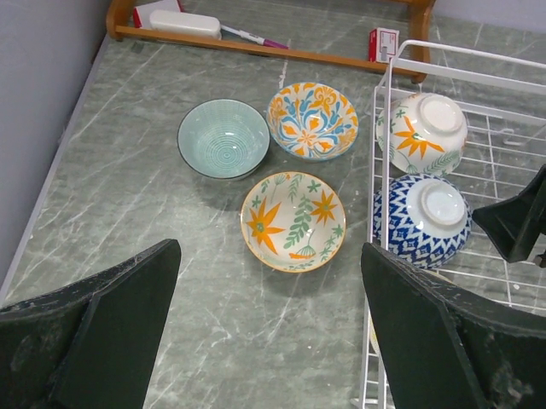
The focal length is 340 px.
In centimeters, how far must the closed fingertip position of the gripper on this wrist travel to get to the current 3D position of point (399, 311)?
6.2

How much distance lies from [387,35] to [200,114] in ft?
1.111

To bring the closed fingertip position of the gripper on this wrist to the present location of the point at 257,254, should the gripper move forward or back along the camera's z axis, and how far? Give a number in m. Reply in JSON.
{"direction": "forward", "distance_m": 0.213}

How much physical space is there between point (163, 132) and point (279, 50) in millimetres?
218

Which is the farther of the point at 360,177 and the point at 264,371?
the point at 360,177

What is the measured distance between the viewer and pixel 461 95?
1.766 feet

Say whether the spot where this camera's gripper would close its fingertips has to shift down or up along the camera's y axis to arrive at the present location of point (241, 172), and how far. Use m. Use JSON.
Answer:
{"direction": "up", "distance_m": 0.063}

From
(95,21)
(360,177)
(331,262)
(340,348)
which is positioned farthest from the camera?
(95,21)

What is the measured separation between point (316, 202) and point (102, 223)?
0.268 meters

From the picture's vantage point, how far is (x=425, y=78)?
0.544 m

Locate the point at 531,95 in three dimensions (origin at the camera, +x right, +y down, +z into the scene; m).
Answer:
(0.433, -0.186, 0.550)

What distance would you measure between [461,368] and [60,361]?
3.29 inches

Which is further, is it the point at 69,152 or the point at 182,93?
the point at 182,93

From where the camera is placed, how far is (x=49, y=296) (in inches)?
3.39

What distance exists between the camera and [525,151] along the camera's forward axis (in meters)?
0.509

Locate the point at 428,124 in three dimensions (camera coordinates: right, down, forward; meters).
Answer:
(0.184, -0.096, 0.389)

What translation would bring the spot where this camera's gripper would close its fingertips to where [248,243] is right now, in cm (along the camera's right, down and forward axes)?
(-2.7, 2.1, 21.7)

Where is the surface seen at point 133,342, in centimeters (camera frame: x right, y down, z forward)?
(-4.3, 4.2, 10.3)

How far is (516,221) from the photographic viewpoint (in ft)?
1.038

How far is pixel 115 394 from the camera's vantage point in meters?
0.092

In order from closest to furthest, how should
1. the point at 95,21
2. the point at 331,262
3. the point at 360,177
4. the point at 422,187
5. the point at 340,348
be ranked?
the point at 422,187 < the point at 340,348 < the point at 331,262 < the point at 360,177 < the point at 95,21

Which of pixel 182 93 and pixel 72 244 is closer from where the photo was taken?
pixel 72 244

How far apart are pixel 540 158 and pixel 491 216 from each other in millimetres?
259

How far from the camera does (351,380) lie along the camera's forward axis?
37.6 centimetres

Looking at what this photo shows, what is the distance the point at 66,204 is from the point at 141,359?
0.384 metres

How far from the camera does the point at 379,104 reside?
1.687 ft

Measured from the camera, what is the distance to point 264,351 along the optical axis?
37.9cm
